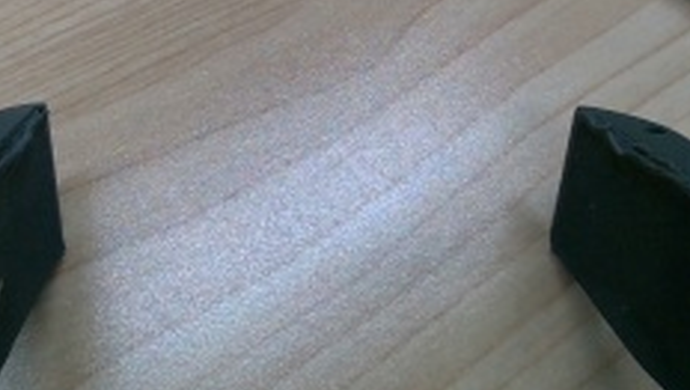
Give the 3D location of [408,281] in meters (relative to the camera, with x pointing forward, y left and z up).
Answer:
(0.103, -0.009, -0.013)

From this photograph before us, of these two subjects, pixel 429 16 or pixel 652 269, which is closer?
pixel 652 269

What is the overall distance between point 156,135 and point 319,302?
3.9cm

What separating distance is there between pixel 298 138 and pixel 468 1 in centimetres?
4.4

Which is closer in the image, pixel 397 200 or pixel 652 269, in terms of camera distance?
pixel 652 269

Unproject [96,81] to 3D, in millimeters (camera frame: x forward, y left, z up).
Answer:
(109, 44, 20)

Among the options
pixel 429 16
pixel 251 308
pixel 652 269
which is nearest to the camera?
pixel 652 269

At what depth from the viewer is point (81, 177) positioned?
0.102 metres

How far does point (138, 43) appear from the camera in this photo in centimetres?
11.3

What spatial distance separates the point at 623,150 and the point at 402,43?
5.0 centimetres

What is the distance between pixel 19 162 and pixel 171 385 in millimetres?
39

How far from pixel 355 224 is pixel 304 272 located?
11 mm

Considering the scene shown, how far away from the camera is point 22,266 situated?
0.249 feet

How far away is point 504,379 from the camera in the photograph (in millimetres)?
100

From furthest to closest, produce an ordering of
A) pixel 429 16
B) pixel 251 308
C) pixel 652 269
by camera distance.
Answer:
pixel 429 16 → pixel 251 308 → pixel 652 269

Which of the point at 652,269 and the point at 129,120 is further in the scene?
the point at 129,120

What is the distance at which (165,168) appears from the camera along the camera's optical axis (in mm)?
105

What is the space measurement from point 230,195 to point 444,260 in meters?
0.036

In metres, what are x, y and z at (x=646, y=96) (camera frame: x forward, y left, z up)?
(0.121, -0.053, 0.018)

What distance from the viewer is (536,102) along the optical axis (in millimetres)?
118

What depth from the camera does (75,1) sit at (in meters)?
0.115

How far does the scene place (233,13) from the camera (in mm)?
118

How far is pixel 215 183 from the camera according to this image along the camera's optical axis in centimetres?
10.5
